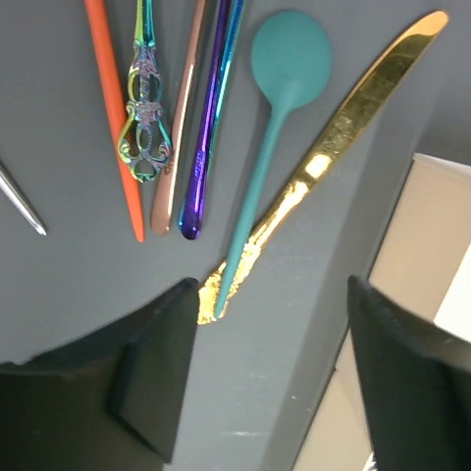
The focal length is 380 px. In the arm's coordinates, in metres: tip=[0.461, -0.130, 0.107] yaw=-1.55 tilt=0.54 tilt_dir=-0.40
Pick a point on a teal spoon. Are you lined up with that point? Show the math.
Teal spoon: at (290, 51)
Going straight down, the gripper lands at: (241, 221)
Offset right in the image ≈ 0.027 m
Offset up in the image ≈ 0.087 m
Image right, in the arm's axes = (cos(yaw), sin(yaw)) = (cos(-1.55), sin(-1.55)) = (0.021, -1.000)
Image up, in the arm's axes = (-sin(yaw), cos(yaw)) = (1.000, 0.021)
Move = offset right × image right + offset up × image up = 0.027 × (0.021, -1.000) + 0.087 × (1.000, 0.021) = (0.088, -0.025) m
Target = tip + move = (0.461, -0.130) + (0.088, -0.025) = (0.549, -0.155) m
Distance to move = √(0.088² + (-0.025)²) = 0.091 m
Lined up (within 0.02 m)? 0.091 ≥ 0.02, so no
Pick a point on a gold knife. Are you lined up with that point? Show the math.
Gold knife: at (372, 92)
Going straight down, the gripper lands at: (241, 221)
Offset right in the image ≈ 0.075 m
Offset up in the image ≈ 0.067 m
Image right, in the arm's axes = (cos(yaw), sin(yaw)) = (cos(-1.55), sin(-1.55)) = (0.021, -1.000)
Image up, in the arm's axes = (-sin(yaw), cos(yaw)) = (1.000, 0.021)
Move = offset right × image right + offset up × image up = 0.075 × (0.021, -1.000) + 0.067 × (1.000, 0.021) = (0.069, -0.074) m
Target = tip + move = (0.461, -0.130) + (0.069, -0.074) = (0.530, -0.204) m
Distance to move = √(0.069² + (-0.074)²) = 0.101 m
Lined up (within 0.02 m)? 0.101 ≥ 0.02, so no
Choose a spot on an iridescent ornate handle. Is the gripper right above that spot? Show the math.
Iridescent ornate handle: at (144, 147)
Going straight down, the gripper lands at: (241, 221)
Offset right in the image ≈ -0.047 m
Offset up in the image ≈ 0.044 m
Image right, in the arm's axes = (cos(yaw), sin(yaw)) = (cos(-1.55), sin(-1.55)) = (0.021, -1.000)
Image up, in the arm's axes = (-sin(yaw), cos(yaw)) = (1.000, 0.021)
Move = offset right × image right + offset up × image up = -0.047 × (0.021, -1.000) + 0.044 × (1.000, 0.021) = (0.043, 0.048) m
Target = tip + move = (0.461, -0.130) + (0.043, 0.048) = (0.504, -0.082) m
Distance to move = √(0.043² + 0.048²) = 0.064 m
Lined up (within 0.02 m)? 0.064 ≥ 0.02, so no
